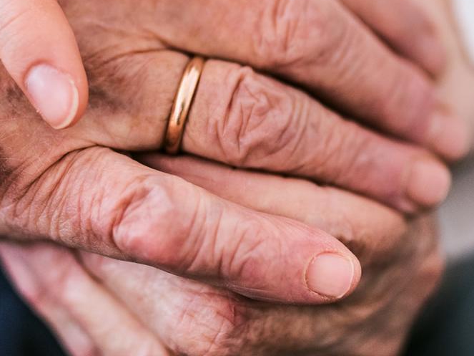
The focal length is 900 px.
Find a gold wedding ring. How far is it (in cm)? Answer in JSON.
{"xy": [182, 104], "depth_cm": 18.5}
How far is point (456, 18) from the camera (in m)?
0.25
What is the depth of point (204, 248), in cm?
16.6
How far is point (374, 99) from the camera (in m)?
0.20
